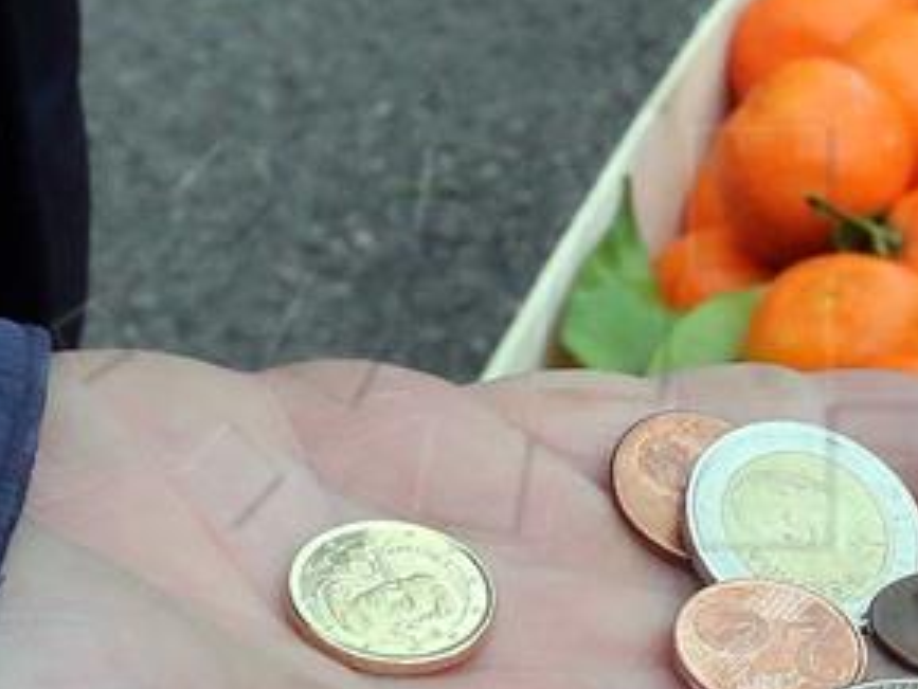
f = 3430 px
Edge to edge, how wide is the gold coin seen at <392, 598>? 0.019 m
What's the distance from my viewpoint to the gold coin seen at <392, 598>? 0.321 m
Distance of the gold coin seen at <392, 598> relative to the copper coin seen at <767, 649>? 0.038 m
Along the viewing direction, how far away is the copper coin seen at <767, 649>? 0.335 m
